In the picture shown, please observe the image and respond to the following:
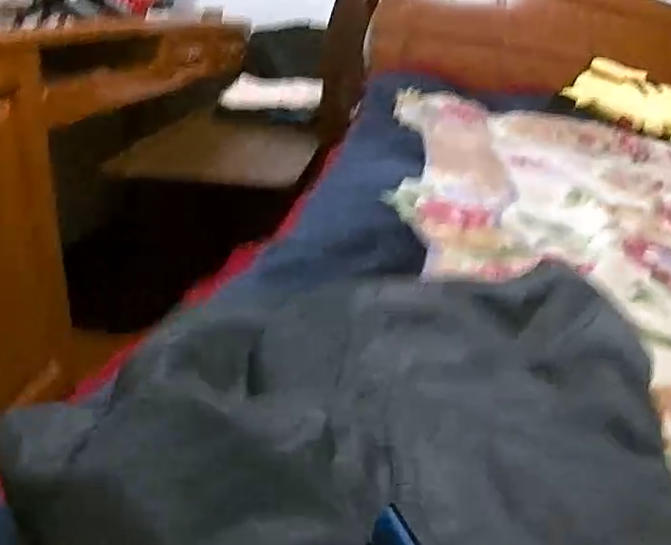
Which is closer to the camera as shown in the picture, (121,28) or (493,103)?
(121,28)

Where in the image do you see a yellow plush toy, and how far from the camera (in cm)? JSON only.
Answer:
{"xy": [631, 97], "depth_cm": 151.0}

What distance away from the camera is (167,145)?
123.5 centimetres

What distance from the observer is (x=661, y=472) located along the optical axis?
0.706 feet

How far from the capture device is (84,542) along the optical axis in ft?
0.300

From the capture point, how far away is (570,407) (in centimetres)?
24.9

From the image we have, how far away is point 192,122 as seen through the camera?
1383 mm

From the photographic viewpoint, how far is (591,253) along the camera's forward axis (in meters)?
0.623

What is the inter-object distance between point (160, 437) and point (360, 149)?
931 mm

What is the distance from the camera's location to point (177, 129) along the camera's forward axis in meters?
1.343

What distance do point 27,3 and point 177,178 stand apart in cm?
54.5

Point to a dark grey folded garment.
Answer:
(351,486)

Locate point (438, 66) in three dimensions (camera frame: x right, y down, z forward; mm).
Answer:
(339, -626, 1724)

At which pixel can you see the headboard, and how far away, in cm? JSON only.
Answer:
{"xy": [560, 21], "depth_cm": 164.4}

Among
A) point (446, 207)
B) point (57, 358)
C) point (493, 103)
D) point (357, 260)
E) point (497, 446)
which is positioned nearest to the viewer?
point (497, 446)

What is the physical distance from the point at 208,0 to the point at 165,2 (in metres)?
0.147

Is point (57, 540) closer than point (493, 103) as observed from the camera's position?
Yes

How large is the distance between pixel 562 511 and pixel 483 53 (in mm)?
1724

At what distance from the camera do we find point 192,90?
4.881ft

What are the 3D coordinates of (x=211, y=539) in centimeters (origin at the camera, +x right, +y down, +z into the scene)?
(-2.1, 4.7, 9.5)
